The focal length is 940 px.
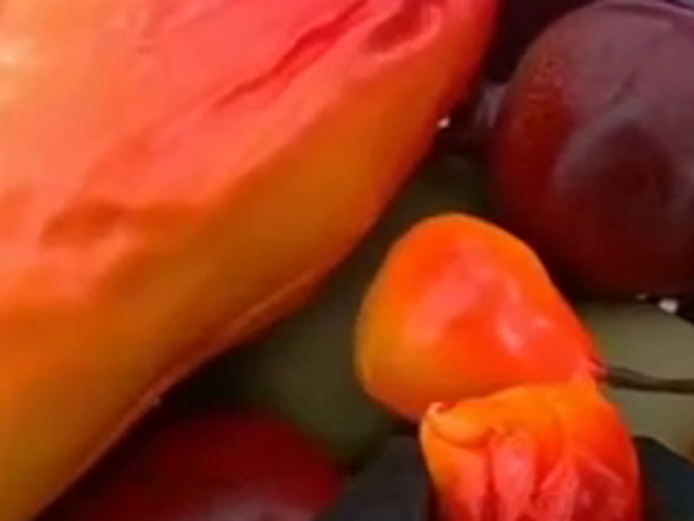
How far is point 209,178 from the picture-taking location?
10.6 centimetres

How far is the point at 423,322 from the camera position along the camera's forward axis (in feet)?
0.396

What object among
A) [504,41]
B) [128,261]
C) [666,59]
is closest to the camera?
[128,261]

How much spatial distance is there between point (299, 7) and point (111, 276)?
3.8 centimetres

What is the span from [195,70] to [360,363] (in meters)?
0.046

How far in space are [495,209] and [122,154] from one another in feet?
0.211

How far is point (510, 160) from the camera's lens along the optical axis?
5.57 inches

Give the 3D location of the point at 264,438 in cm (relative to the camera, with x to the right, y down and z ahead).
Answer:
(-1.1, 2.5, 13.2)

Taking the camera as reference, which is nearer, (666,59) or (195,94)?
(195,94)

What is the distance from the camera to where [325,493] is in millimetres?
127

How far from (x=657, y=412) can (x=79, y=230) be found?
8.5cm

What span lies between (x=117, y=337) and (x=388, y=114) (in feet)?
0.135

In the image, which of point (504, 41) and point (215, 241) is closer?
point (215, 241)

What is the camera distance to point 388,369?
0.123m

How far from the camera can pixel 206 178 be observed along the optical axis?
106 millimetres

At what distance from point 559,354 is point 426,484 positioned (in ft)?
0.124

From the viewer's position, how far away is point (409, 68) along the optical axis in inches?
4.56

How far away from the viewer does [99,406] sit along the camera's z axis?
0.367 ft

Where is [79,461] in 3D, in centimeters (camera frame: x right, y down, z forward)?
(-3.2, 2.4, 11.5)

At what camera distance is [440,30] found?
0.391 ft

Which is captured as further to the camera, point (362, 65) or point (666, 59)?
point (666, 59)

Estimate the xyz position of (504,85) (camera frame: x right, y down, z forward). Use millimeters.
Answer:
(25, -27, 147)

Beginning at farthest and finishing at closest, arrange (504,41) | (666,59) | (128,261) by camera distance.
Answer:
(504,41), (666,59), (128,261)
